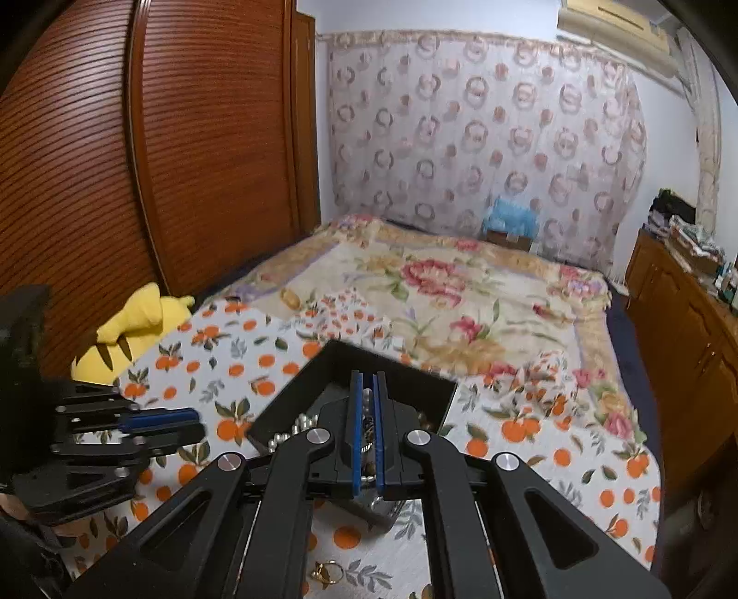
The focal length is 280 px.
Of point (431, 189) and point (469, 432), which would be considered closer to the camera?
point (469, 432)

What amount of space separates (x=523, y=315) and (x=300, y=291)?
741mm

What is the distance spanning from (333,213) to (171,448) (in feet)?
7.762

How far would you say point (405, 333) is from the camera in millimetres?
762

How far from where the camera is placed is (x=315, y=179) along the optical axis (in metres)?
2.018

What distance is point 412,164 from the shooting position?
1.811m

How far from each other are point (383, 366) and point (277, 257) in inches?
36.16

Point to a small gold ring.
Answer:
(328, 574)

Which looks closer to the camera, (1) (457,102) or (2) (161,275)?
(2) (161,275)

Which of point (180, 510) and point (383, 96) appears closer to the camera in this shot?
point (180, 510)

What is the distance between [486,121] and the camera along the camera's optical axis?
1.425 meters

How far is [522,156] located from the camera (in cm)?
145.4

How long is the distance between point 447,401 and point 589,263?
198.9 centimetres

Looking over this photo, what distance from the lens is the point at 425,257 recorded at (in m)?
1.183

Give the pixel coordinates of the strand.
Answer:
[368, 429]

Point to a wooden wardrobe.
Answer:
[139,161]

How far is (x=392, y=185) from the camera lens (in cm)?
196.2

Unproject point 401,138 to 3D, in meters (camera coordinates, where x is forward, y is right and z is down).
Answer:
(1.729, 0.241, -1.209)

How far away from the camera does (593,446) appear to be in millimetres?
202

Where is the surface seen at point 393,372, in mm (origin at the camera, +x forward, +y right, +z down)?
(251, 23, 56)

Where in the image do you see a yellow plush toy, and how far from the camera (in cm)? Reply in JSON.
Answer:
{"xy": [139, 323], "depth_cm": 50.3}

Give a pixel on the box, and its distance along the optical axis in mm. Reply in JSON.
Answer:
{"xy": [286, 410], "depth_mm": 233}
